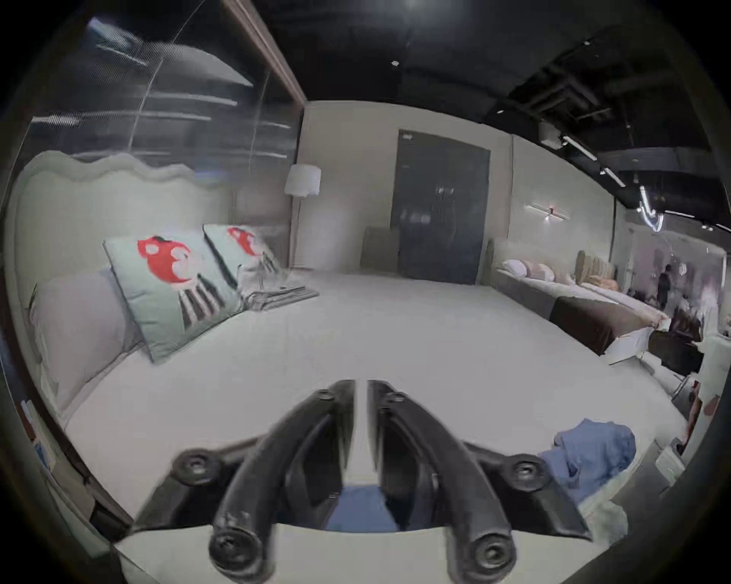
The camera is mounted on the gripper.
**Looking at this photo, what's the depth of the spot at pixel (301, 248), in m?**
About 2.881 metres

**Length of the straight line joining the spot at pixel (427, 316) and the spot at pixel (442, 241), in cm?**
About 242.4 centimetres

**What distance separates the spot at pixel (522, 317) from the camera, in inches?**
About 35.5 inches

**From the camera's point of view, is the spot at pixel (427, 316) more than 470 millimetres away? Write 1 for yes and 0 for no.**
1

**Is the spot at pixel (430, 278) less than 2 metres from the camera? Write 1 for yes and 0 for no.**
0

